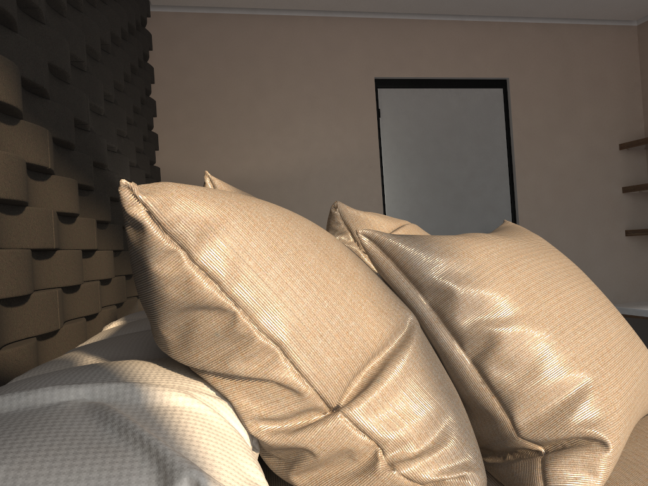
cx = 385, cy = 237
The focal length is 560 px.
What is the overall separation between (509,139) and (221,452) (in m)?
3.78

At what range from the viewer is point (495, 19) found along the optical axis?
4011 mm

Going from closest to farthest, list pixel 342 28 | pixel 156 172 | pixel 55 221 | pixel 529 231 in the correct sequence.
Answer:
pixel 529 231, pixel 55 221, pixel 156 172, pixel 342 28

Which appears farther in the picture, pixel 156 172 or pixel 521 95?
pixel 521 95

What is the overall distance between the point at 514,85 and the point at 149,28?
248 centimetres

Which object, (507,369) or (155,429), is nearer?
(155,429)

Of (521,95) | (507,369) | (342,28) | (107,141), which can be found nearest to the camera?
(507,369)

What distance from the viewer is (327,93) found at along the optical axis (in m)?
3.72

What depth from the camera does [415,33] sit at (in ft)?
12.7

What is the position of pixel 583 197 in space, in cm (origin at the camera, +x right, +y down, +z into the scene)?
(147, -30, 414)

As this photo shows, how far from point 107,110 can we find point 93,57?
247 mm

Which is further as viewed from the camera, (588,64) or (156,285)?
(588,64)

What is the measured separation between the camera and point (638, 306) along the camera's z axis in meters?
3.98

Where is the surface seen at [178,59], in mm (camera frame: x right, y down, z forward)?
(-1303, -1123, 3507)

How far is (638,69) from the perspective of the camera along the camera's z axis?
4.27 meters

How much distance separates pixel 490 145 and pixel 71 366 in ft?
11.5

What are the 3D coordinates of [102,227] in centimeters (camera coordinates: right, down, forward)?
(-101, -4, 199)

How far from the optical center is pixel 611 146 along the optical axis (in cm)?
420

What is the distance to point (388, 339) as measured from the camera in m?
0.74

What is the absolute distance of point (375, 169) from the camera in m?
3.78

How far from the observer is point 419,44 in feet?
12.7

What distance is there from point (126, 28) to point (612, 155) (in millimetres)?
3355

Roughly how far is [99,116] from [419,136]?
2.30 metres
